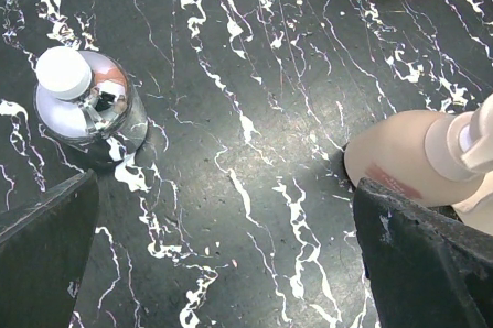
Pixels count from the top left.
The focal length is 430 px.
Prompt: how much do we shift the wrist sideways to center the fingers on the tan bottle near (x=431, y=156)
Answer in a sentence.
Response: Laterally, the tan bottle near (x=431, y=156) lies away from the gripper tips by 13.9 cm to the right.

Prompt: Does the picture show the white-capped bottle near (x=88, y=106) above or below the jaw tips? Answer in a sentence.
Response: The white-capped bottle near (x=88, y=106) appears above the jaw tips in the picture.

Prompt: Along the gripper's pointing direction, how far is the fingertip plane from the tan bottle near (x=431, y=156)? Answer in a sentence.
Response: In the gripper's forward direction, the gap from the tips to the tan bottle near (x=431, y=156) measures 9.5 cm.

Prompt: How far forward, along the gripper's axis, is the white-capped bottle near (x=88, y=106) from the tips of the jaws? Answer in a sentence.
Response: The axial distance from the jaws to the white-capped bottle near (x=88, y=106) is 12.8 cm.

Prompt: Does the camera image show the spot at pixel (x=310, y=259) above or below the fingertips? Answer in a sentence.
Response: In the camera image, the spot at pixel (x=310, y=259) is below the fingertips.

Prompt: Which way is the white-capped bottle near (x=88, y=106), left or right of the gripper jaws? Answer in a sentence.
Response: Measured against the claw, the white-capped bottle near (x=88, y=106) lies left.

